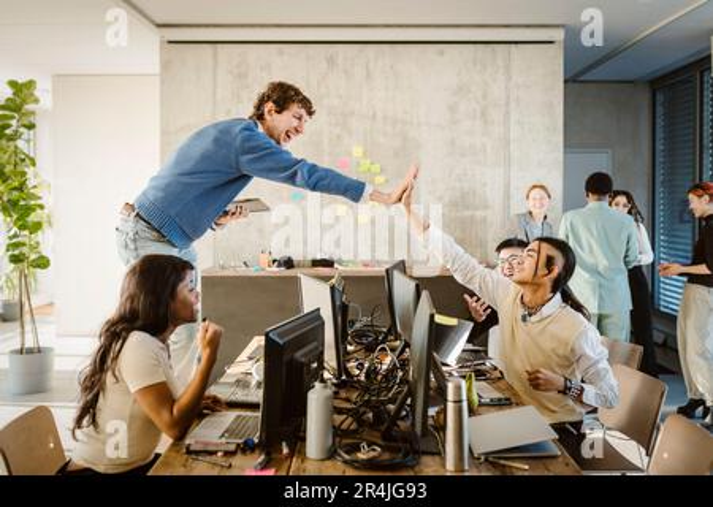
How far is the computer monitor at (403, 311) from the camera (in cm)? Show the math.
Opposite edges: (405, 273), (405, 342)
Real size ≈ 28.3 cm
Size in the image = 342 − 273 = 69 px
Focal length ≈ 660 px
Distance from the camera = focal length × real size ÷ size in the image = 660 × 28.3 ÷ 69 = 270.7 cm
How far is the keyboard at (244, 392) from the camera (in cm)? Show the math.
Opposite edges: (226, 398), (261, 398)
Real size ≈ 12.6 cm
Size in the image = 261 − 226 = 35 px
Distance from the camera = focal length × real size ÷ size in the image = 660 × 12.6 ÷ 35 = 237.6 cm
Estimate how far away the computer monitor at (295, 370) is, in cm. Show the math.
Opposite edges: (296, 315), (289, 443)
Real size ≈ 35.0 cm
Size in the image = √((296 − 289)² + (443 − 315)²) = 128 px
Distance from the camera = focal length × real size ÷ size in the image = 660 × 35.0 ÷ 128 = 180.5 cm
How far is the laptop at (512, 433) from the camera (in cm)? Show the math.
Opposite edges: (468, 439), (548, 422)
Real size ≈ 22.1 cm
Size in the image = √((548 − 468)² + (439 − 422)²) = 82 px
Distance from the camera = focal length × real size ÷ size in the image = 660 × 22.1 ÷ 82 = 177.9 cm
